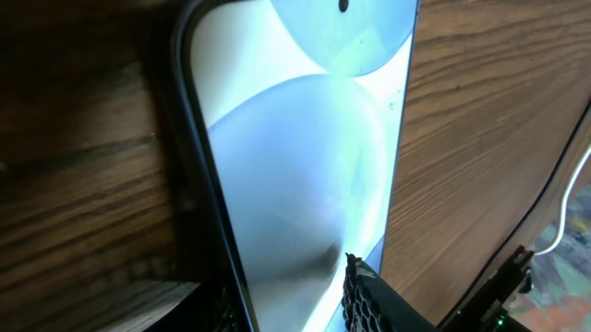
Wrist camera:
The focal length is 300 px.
> What is the two-direction offset between the gripper axis and the phone? In millimeters, please. Tell me briefly.
I'd say 0 millimetres left and 62 millimetres up.
> What's the z-distance of the phone from the camera? In millimeters, please. Tell me briefly.
I'd estimate 70 millimetres.
